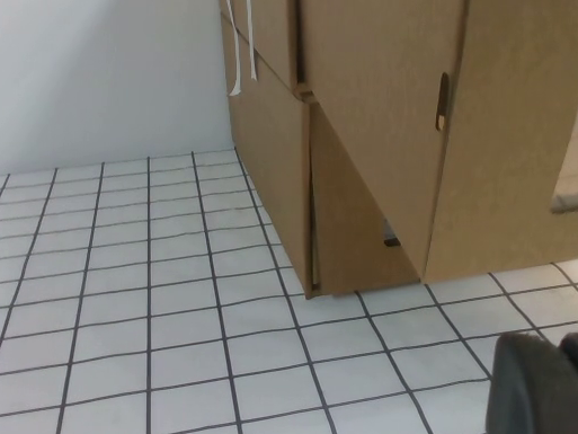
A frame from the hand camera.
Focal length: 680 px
distance camera pixel <116, 187>
(in cm)
Answer: I'd say 67.4 centimetres.
Do you see a plain white wall anywhere? (Y/N)
Answer: Y.
